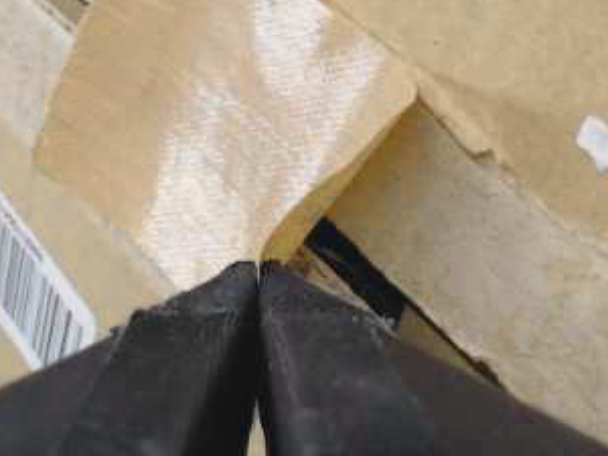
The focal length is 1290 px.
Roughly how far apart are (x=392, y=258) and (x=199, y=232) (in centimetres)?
3.2

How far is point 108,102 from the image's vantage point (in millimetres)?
190

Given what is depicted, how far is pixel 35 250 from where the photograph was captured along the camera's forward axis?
0.773 ft

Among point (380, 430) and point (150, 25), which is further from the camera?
point (150, 25)

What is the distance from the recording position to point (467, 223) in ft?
0.507

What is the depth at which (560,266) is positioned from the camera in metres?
0.145

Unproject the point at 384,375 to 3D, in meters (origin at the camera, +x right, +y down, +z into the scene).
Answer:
(0.006, 0.011, 0.100)

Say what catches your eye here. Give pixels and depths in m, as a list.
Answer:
- box [213,140]: 0.182 m

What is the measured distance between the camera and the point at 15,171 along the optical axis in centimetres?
23.7

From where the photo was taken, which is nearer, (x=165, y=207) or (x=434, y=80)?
(x=434, y=80)

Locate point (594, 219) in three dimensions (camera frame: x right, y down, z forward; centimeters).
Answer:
(3.1, -0.1, 14.1)

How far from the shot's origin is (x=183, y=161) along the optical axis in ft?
0.605

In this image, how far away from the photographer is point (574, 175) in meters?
0.142

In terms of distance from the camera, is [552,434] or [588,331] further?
[588,331]

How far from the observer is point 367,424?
0.086m

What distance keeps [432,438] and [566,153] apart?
68mm

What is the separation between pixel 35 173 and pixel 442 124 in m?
0.099

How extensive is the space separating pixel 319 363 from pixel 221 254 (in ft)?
0.254
